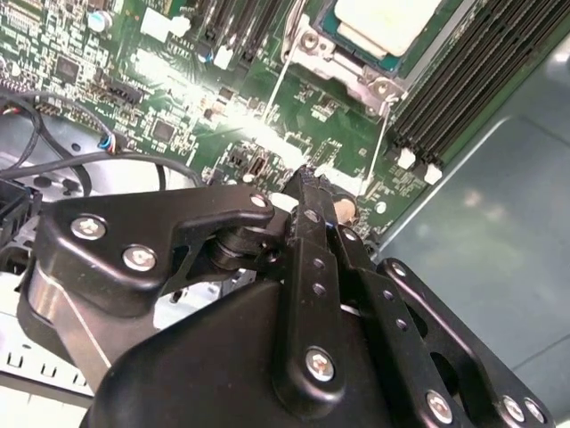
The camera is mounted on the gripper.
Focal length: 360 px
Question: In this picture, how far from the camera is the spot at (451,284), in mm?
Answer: It's about 199 mm away.

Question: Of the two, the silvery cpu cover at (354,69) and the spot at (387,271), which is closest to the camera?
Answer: The spot at (387,271), it seems.

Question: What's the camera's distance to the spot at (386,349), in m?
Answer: Around 0.076 m.

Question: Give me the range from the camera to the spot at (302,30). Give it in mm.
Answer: It's roughly 175 mm from the lens.

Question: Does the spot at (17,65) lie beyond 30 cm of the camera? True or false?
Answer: false

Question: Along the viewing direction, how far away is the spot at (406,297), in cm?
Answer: Close to 10.8 cm.

